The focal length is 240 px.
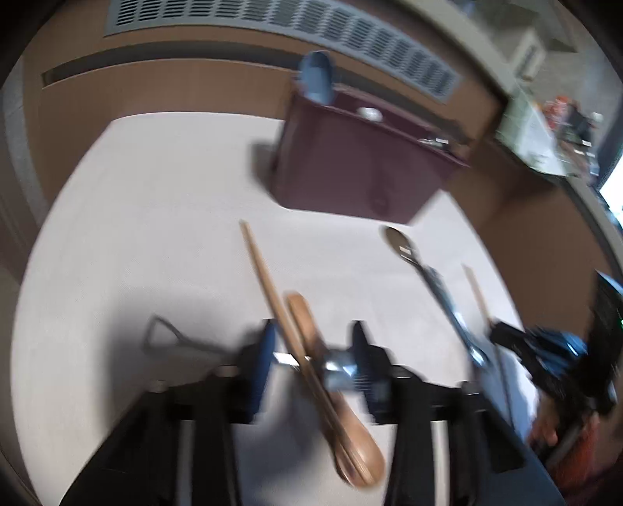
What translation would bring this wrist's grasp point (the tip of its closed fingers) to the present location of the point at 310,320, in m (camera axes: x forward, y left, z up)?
(0.026, 0.001, -0.003)

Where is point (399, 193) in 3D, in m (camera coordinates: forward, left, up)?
(0.221, -0.087, 0.069)

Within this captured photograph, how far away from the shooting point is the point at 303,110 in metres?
0.142

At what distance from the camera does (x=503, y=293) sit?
289mm

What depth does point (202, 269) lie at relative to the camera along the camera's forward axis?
15.3 cm

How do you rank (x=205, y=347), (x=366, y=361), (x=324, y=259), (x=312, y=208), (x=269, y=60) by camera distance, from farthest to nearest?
(x=269, y=60) → (x=312, y=208) → (x=324, y=259) → (x=205, y=347) → (x=366, y=361)

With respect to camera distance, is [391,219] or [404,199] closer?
[404,199]

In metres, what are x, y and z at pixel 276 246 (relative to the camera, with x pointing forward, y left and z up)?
(0.186, 0.028, 0.012)

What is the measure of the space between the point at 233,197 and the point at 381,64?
1.039 ft

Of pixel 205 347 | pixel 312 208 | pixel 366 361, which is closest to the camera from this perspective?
pixel 366 361

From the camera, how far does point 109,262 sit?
0.414 ft

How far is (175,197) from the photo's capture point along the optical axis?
17.8 centimetres

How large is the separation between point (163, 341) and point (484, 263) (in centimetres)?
41.5

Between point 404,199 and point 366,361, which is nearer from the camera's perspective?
point 366,361

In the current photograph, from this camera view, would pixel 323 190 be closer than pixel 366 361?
No

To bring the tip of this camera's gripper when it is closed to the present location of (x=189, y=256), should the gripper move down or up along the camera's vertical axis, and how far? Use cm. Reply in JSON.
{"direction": "up", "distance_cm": 3.9}

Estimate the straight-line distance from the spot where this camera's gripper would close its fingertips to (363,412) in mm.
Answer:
72

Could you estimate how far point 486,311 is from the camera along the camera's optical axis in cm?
24.3

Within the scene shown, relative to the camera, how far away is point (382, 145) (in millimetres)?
169

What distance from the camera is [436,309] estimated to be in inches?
8.26

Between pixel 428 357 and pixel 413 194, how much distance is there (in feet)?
0.524

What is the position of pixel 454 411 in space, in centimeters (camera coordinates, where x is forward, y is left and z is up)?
(6.2, -5.1, -5.3)

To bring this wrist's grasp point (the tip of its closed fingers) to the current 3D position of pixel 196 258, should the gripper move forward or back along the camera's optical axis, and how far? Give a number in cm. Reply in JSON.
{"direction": "forward", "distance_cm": 2.5}

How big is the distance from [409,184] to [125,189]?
271 millimetres

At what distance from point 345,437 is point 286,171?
0.195 m

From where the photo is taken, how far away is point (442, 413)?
0.065 metres

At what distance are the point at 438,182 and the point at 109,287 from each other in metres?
0.302
